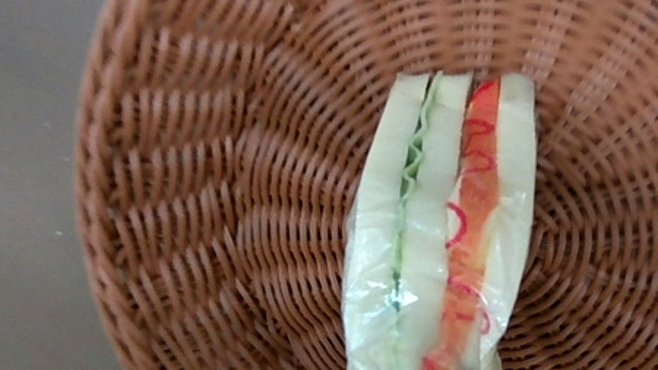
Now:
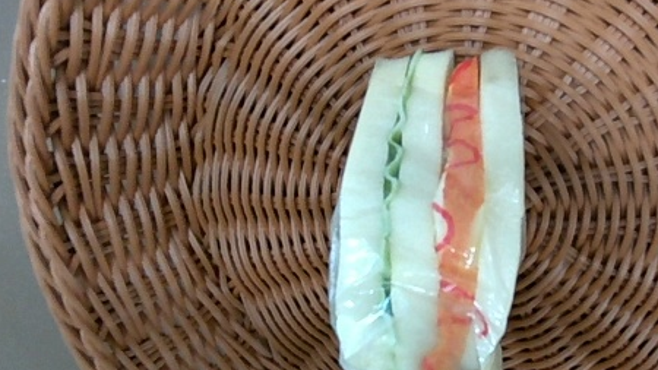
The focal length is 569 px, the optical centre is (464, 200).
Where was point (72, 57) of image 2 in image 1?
[125, 135]
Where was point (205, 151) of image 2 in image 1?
[245, 205]
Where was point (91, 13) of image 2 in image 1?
[139, 95]
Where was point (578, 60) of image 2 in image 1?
[576, 90]
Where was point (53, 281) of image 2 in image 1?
[120, 335]
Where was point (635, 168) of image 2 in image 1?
[641, 184]
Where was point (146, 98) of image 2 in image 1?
[190, 163]
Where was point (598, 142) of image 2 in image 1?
[604, 163]
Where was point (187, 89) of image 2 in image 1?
[225, 151]
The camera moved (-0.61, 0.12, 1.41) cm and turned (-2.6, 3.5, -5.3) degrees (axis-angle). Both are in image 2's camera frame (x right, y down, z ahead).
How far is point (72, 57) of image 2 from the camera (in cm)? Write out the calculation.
Same point in image 1: (125, 135)
Lens distortion: small
Without the rotation = (125, 135) rotated by (2.6, -3.5, 5.3) degrees = (82, 71)
Shift in y = 71 − 57 = 14 px
Pixels from centre = 71 − 200 = -129 px
Depth = (focal length × move down − pixels from centre × move ahead) / shift = (569 × 0.12 − (-129) × 1.41) / 14 = (68.28 − (-181.89)) / 14 = 250.17 / 14 = 17.9 cm
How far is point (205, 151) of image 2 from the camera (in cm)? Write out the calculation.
Same point in image 1: (245, 205)
Lens distortion: small
Without the rotation = (245, 205) rotated by (2.6, -3.5, 5.3) degrees = (205, 157)
Shift in y = 157 − 151 = 6 px, too small to triangulate
Estimated depth ≈ 21.8 cm
